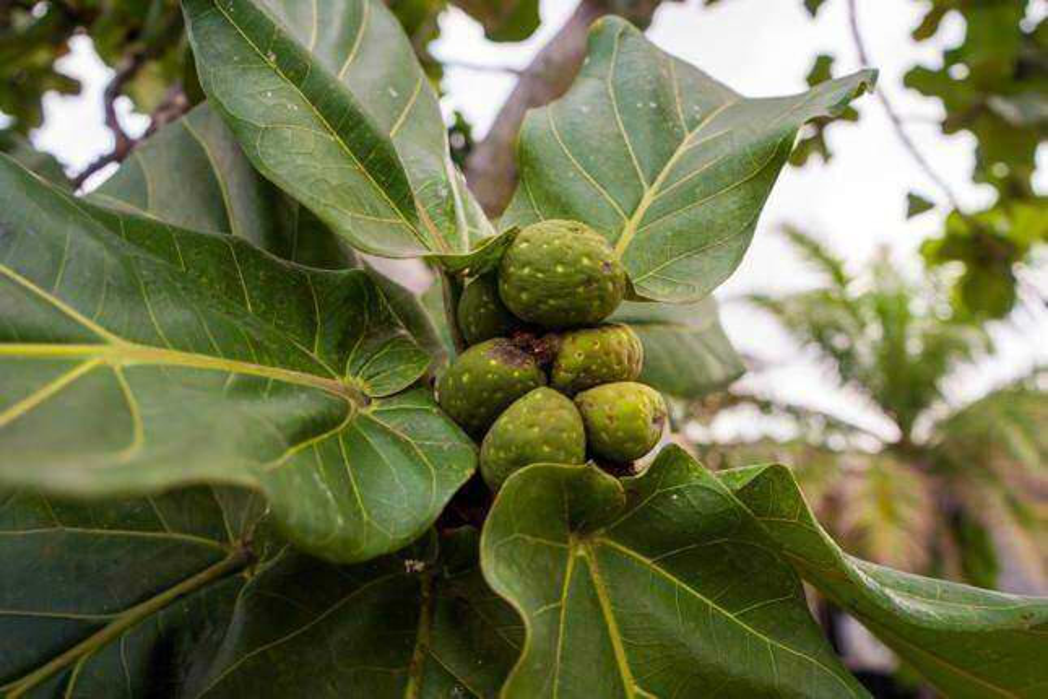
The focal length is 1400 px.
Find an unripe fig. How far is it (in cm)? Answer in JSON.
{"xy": [561, 275], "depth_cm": 43.6}
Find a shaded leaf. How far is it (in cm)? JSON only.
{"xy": [660, 161], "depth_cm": 52.2}
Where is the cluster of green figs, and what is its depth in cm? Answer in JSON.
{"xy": [551, 358], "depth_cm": 44.8}
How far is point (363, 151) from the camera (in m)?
0.47
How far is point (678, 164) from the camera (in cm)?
51.9
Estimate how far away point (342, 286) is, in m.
0.47
